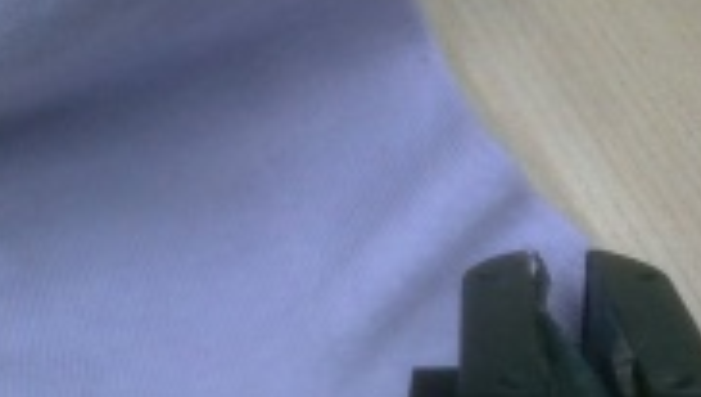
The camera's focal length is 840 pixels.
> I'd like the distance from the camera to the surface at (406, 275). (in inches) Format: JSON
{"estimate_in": 4.2}
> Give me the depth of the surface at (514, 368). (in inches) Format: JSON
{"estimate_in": 2.8}
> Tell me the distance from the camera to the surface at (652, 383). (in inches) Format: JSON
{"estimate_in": 2.6}
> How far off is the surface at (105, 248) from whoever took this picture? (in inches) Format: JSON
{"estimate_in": 4.8}
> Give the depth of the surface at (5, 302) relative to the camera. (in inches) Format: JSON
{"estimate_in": 4.9}
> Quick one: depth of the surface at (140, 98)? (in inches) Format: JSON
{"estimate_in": 5.1}
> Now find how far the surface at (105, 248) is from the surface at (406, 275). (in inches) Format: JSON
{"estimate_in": 1.7}
